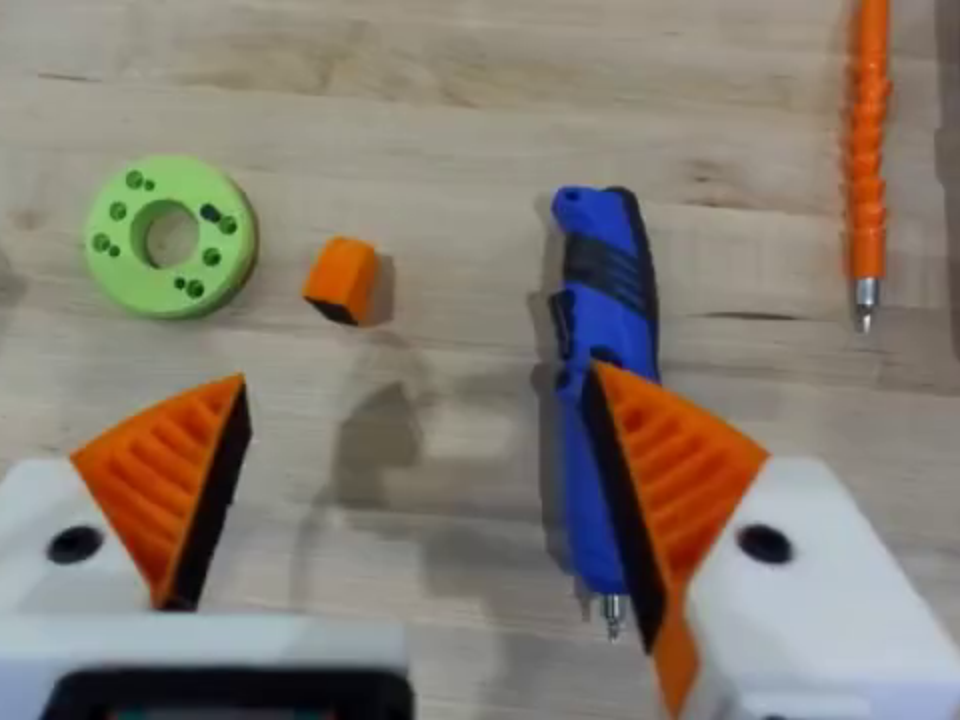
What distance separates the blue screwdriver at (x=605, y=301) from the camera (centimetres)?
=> 36.3 centimetres.
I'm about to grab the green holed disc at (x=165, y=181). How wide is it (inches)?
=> 3.6 inches.
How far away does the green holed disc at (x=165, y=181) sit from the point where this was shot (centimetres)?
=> 39.4 centimetres.
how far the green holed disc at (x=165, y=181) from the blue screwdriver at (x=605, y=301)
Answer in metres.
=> 0.240 metres.
